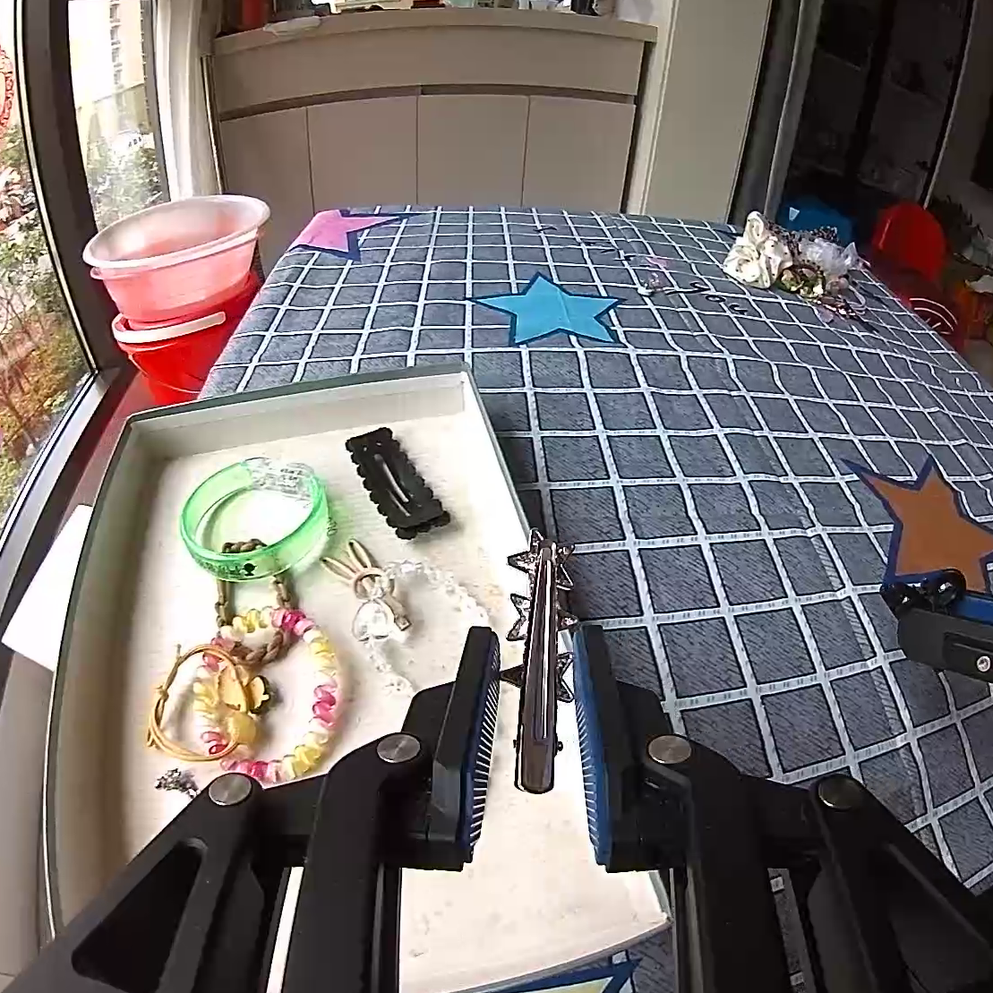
Starting at the middle of the photo, does the path to the white jewelry box @ (298, 401) head away from or towards the right border?
(1) towards (2) away from
(2) away from

Swinging the camera left or right would put the white jewelry box @ (298, 401) farther from the centre of view. Which is it?
(1) right (2) left
(1) right

If they were matching objects, which would take up fewer pixels in this wrist-camera shot, the silver star hair clip @ (540, 658) or the black hair clip @ (398, 482)?
(1) the silver star hair clip (2) the black hair clip
(2) the black hair clip

